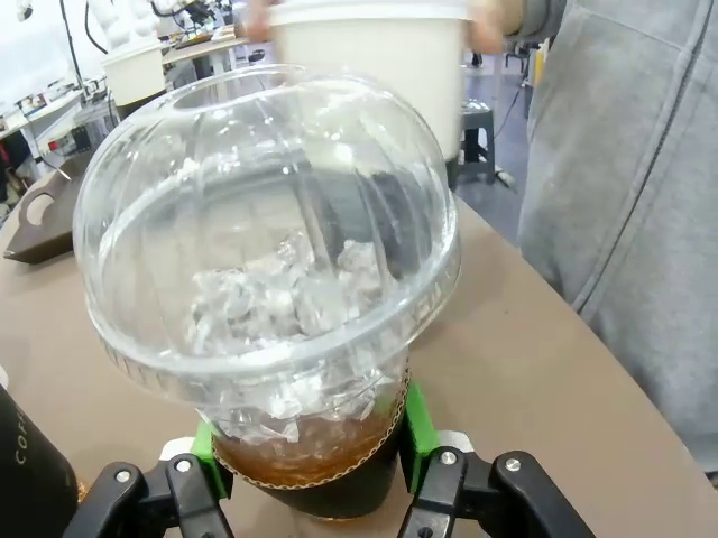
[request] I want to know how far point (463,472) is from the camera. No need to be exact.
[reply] 91 millimetres
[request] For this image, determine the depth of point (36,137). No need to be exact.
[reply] 1655 millimetres
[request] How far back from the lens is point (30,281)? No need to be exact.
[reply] 336 millimetres
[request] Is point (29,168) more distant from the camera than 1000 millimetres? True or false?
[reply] true
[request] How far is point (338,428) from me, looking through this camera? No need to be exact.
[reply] 92 millimetres
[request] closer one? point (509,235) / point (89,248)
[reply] point (89,248)
